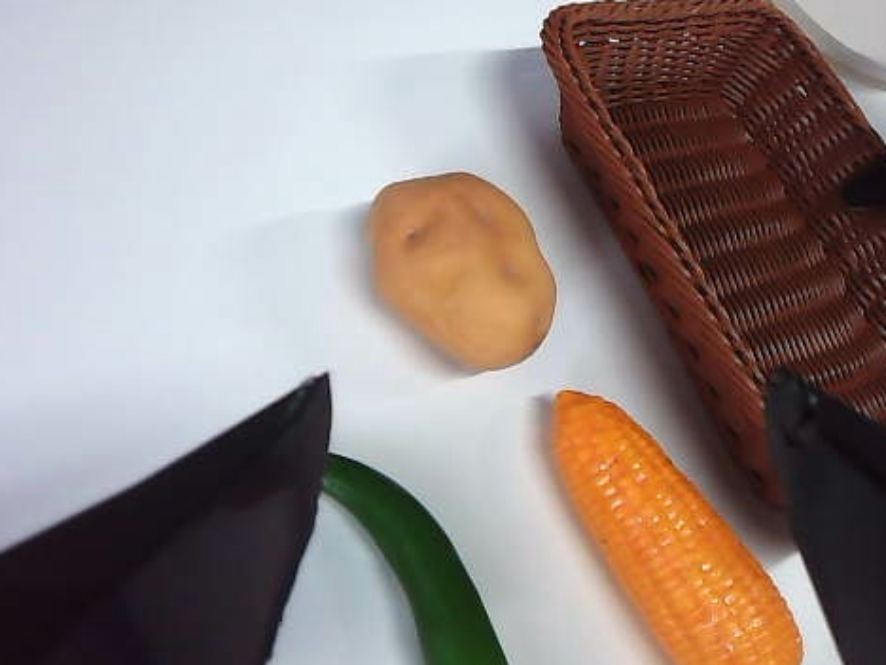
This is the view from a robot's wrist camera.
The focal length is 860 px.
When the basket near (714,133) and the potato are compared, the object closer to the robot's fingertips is the potato.
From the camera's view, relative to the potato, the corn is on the right.
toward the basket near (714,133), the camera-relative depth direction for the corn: farther
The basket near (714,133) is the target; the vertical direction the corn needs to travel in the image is up.
